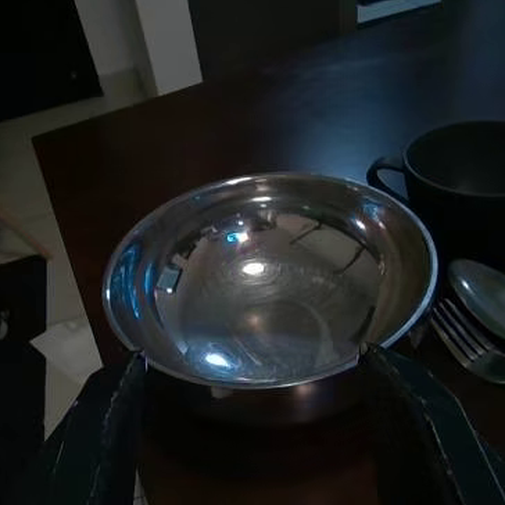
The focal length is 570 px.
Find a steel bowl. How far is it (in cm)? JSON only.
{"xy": [253, 283], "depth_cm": 36.7}
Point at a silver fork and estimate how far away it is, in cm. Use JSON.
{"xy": [469, 346], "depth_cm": 32.5}
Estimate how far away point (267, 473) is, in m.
0.286
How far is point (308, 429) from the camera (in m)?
0.300
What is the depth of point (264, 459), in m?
0.291
